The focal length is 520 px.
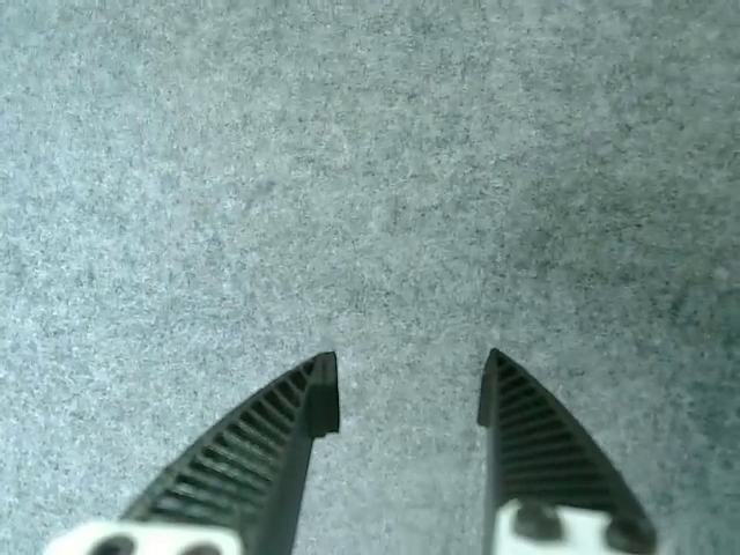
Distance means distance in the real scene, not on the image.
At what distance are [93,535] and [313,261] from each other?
0.677 feet

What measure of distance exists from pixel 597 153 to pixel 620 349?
93 mm

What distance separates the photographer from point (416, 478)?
25.3 cm

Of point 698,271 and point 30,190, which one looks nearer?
point 698,271

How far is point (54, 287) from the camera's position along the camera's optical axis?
30.6cm

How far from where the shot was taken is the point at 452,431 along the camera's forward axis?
251 millimetres

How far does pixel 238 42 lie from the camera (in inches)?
11.59

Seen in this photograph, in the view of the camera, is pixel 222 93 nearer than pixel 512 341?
No

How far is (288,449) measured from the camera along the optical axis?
99 millimetres

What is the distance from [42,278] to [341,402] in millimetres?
194

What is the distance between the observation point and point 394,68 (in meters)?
0.27

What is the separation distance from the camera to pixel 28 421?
302mm

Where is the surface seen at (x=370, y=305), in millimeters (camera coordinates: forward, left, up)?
(265, -1, -14)

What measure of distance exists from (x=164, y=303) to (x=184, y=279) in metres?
0.02

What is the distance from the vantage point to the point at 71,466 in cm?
29.3

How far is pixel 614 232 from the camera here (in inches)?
9.60

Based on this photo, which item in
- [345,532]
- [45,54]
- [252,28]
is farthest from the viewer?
[45,54]

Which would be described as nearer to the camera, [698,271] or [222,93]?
[698,271]

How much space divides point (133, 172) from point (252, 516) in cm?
26.8

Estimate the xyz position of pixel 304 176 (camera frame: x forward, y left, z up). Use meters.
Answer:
(0.279, 0.034, 0.055)

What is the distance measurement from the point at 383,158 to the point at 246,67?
9.6 centimetres

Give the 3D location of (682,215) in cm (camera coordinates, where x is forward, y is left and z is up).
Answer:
(23.9, -14.3, 2.9)

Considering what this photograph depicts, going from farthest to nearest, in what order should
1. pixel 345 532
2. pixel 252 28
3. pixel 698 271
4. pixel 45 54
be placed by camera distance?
pixel 45 54
pixel 252 28
pixel 345 532
pixel 698 271
